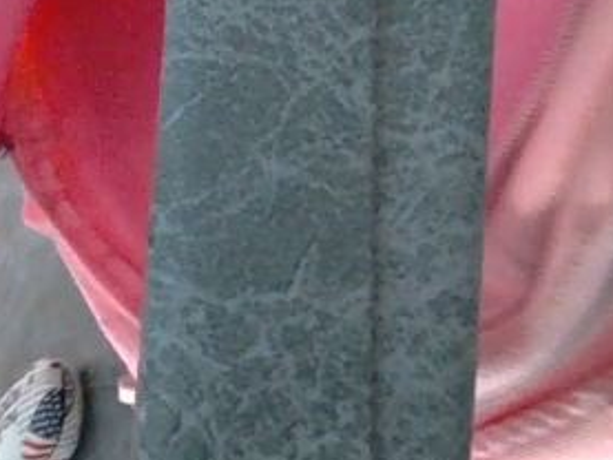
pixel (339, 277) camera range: 6.4 centimeters.
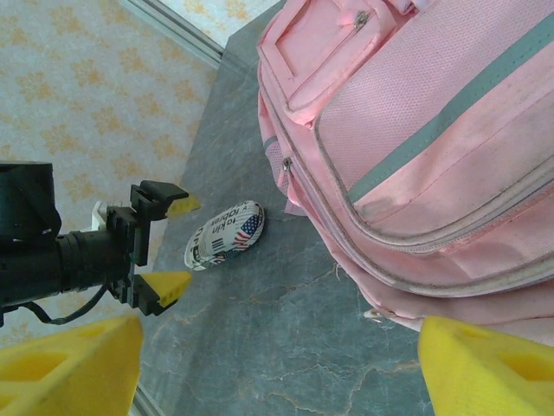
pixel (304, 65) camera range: 32.0 centimeters.
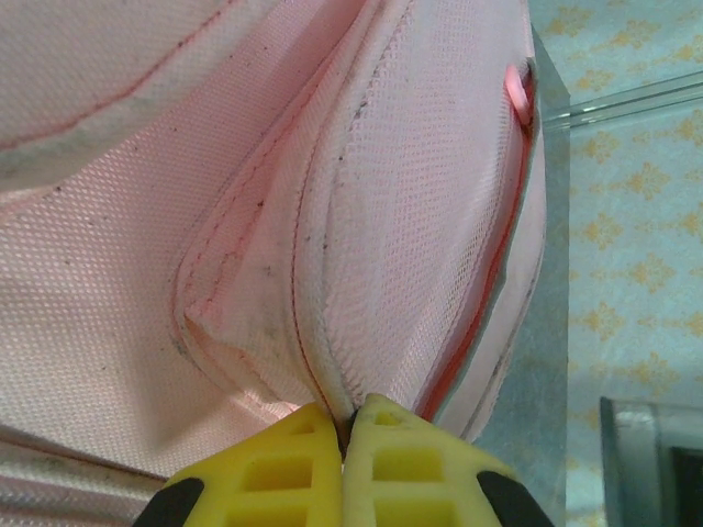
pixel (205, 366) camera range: 11.1 centimeters.
